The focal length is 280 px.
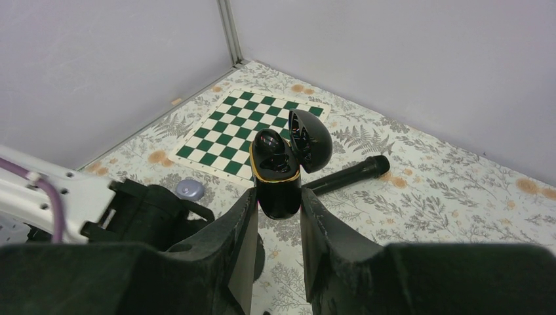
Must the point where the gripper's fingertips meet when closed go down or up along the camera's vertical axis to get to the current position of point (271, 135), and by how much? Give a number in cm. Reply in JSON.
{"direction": "up", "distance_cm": 3.2}

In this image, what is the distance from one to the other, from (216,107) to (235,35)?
11.97 inches

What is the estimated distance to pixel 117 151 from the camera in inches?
30.23

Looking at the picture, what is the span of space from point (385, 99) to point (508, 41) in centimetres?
28.3

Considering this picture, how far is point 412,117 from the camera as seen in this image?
2.345 feet

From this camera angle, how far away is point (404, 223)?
1.835 ft

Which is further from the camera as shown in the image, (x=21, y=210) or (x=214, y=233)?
(x=21, y=210)

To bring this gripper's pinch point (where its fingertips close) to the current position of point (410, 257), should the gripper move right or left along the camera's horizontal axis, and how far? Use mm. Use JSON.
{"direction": "right", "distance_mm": 16}

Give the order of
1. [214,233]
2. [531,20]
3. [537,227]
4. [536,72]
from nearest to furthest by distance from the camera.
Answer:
[214,233] → [531,20] → [536,72] → [537,227]

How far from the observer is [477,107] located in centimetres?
59.5

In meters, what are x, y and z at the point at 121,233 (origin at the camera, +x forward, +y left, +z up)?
(0.261, 0.148, -0.067)

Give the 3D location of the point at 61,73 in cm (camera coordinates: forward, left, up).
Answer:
(67.6, 52.7, 21.1)

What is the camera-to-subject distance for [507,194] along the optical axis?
580mm

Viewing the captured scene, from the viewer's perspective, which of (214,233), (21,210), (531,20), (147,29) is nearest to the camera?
(214,233)

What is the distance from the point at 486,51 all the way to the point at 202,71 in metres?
0.805

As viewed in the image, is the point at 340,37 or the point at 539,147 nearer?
the point at 539,147

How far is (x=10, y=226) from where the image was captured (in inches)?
17.03

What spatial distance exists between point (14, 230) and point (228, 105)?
1.835 ft

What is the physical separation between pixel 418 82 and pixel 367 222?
0.345 meters

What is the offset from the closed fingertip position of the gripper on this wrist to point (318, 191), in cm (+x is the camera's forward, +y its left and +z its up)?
(45.1, -8.0, -4.6)

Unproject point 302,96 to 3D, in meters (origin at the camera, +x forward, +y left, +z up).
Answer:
(0.847, -0.065, 0.191)

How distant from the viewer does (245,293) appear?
9.6 centimetres

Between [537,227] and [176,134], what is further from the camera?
[176,134]

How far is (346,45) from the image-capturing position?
2.336 feet

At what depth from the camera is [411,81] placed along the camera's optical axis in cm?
65.9

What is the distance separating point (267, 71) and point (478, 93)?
60.8 cm

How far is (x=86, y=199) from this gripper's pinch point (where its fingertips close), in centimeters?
21.0
